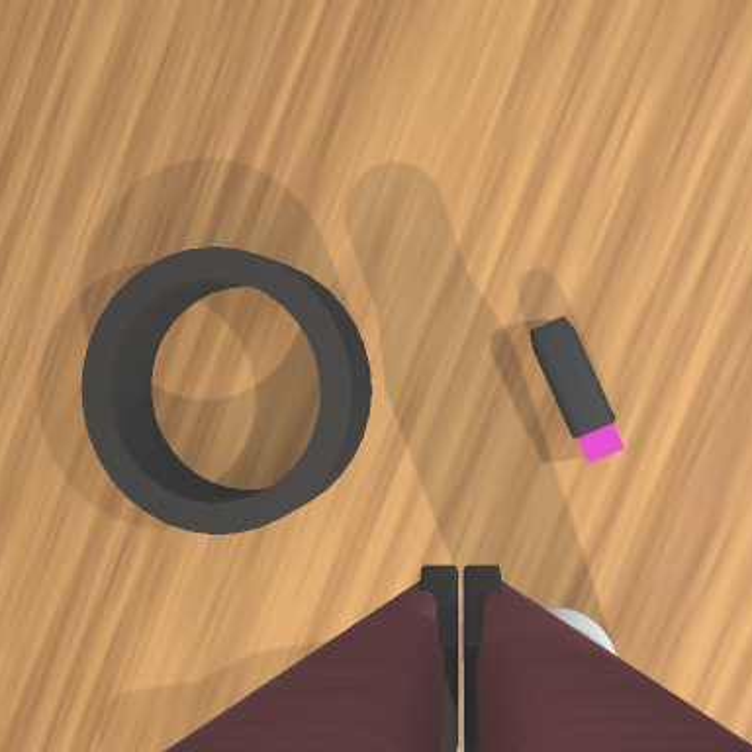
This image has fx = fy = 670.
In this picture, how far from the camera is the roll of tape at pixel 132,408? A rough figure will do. About 0.24 m from the camera.
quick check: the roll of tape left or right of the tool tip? Left.
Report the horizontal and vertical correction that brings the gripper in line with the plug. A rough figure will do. Approximately 0.04 m to the right and 0.02 m up.
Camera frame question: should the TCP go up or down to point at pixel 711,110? That's a move up.
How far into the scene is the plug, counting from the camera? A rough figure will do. Somewhere near 0.22 m.
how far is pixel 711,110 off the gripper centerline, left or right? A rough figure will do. Something like 0.08 m to the right.
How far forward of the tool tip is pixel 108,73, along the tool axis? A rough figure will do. Approx. 0.17 m.
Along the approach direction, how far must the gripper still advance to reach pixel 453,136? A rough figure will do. Roughly 0.15 m ahead of the tips.
